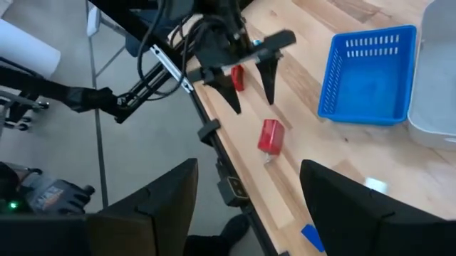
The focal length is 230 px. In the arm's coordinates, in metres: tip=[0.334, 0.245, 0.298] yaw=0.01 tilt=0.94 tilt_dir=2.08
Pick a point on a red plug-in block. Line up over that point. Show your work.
Red plug-in block: pixel (273, 132)
Going straight down, the gripper lands at: (347, 213)
Error right in the picture ≈ -0.089 m
Error up in the picture ≈ 0.136 m
Picture right, in the arm's axes = (cos(yaw), sin(yaw)) = (cos(0.01), sin(0.01)) = (1.000, 0.010)
Picture up, in the arm's axes = (-sin(yaw), cos(yaw)) = (-0.010, 1.000)
Move = error right · picture right + error up · picture up = -0.089 · (1.000, 0.010) + 0.136 · (-0.010, 1.000) = (-0.090, 0.135) m
Target = tip + move = (0.334, 0.245) + (-0.090, 0.135) = (0.244, 0.380) m
Distance to move = √((-0.090)² + 0.135²) = 0.162 m
Lined up already (within 0.02 m)? 0.162 ≥ 0.02, so no
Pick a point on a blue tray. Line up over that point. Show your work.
Blue tray: pixel (366, 88)
Going straight down, the gripper lands at: (347, 213)
Error right in the picture ≈ 0.068 m
Error up in the picture ≈ 0.198 m
Picture right, in the arm's axes = (cos(yaw), sin(yaw)) = (cos(0.01), sin(0.01)) = (1.000, 0.010)
Picture up, in the arm's axes = (-sin(yaw), cos(yaw)) = (-0.010, 1.000)
Move = error right · picture right + error up · picture up = 0.068 · (1.000, 0.010) + 0.198 · (-0.010, 1.000) = (0.066, 0.199) m
Target = tip + move = (0.334, 0.245) + (0.066, 0.199) = (0.400, 0.444) m
Distance to move = √(0.066² + 0.199²) = 0.210 m
Lined up already (within 0.02 m)? 0.210 ≥ 0.02, so no
